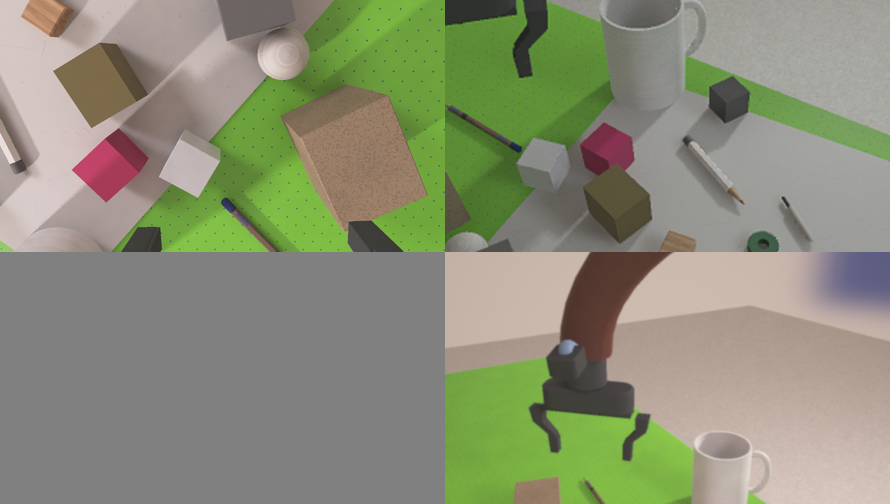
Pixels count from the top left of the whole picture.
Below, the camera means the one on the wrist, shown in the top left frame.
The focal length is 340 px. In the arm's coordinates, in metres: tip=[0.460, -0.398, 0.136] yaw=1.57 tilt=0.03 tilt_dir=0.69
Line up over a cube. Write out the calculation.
Cube: pixel (191, 164)
Spot straight below the gripper: (238, 149)
Gap right in the image ≈ -0.039 m
Gap up in the image ≈ 0.000 m
Image right, in the arm's axes = (cos(yaw), sin(yaw)) = (cos(1.57), sin(1.57)) = (0.001, 1.000)
Image up, in the arm's axes = (-sin(yaw), cos(yaw)) = (-1.000, 0.001)
Move = gap right * image right + gap up * image up = -0.039 * (0.001, 1.000) + 0.000 * (-1.000, 0.001) = (0.000, -0.039) m
Target = tip + move = (0.460, -0.398) + (0.000, -0.039) = (0.460, -0.437) m
Length of the move = sqrt(0.000^2 + (-0.039)^2) = 0.039 m
Lined up before moving (within 0.02 m)? 0.039 >= 0.02, so no
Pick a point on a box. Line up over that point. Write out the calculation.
Box: pixel (354, 153)
Spot straight below the gripper: (238, 149)
Gap right in the image ≈ 0.073 m
Gap up in the image ≈ 0.015 m
Image right, in the arm's axes = (cos(yaw), sin(yaw)) = (cos(1.57), sin(1.57)) = (0.001, 1.000)
Image up, in the arm's axes = (-sin(yaw), cos(yaw)) = (-1.000, 0.001)
Move = gap right * image right + gap up * image up = 0.073 * (0.001, 1.000) + 0.015 * (-1.000, 0.001) = (-0.015, 0.073) m
Target = tip + move = (0.460, -0.398) + (-0.015, 0.073) = (0.445, -0.325) m
Length of the move = sqrt((-0.015)^2 + 0.073^2) = 0.075 m
Lined up before moving (within 0.02 m)? 0.075 >= 0.02, so no
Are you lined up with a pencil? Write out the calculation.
Pencil: pixel (248, 225)
Spot straight below the gripper: (238, 149)
Gap right in the image ≈ 0.007 m
Gap up in the image ≈ -0.071 m
Image right, in the arm's axes = (cos(yaw), sin(yaw)) = (cos(1.57), sin(1.57)) = (0.001, 1.000)
Image up, in the arm's axes = (-sin(yaw), cos(yaw)) = (-1.000, 0.001)
Move = gap right * image right + gap up * image up = 0.007 * (0.001, 1.000) + (-0.071) * (-1.000, 0.001) = (0.071, 0.007) m
Target = tip + move = (0.460, -0.398) + (0.071, 0.007) = (0.531, -0.391) m
Length of the move = sqrt(0.071^2 + 0.007^2) = 0.071 m
Lined up (within 0.02 m)? 0.071 >= 0.02, so no
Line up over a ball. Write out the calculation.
Ball: pixel (283, 53)
Spot straight below the gripper: (238, 149)
Gap right in the image ≈ 0.033 m
Gap up in the image ≈ 0.081 m
Image right, in the arm's axes = (cos(yaw), sin(yaw)) = (cos(1.57), sin(1.57)) = (0.001, 1.000)
Image up, in the arm's axes = (-sin(yaw), cos(yaw)) = (-1.000, 0.001)
Move = gap right * image right + gap up * image up = 0.033 * (0.001, 1.000) + 0.081 * (-1.000, 0.001) = (-0.081, 0.033) m
Target = tip + move = (0.460, -0.398) + (-0.081, 0.033) = (0.379, -0.365) m
Length of the move = sqrt((-0.081)^2 + 0.033^2) = 0.087 m
Lined up before moving (within 0.02 m)? 0.087 >= 0.02, so no
